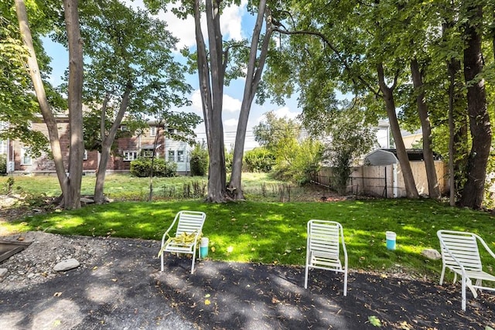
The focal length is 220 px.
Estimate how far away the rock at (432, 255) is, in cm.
416.6
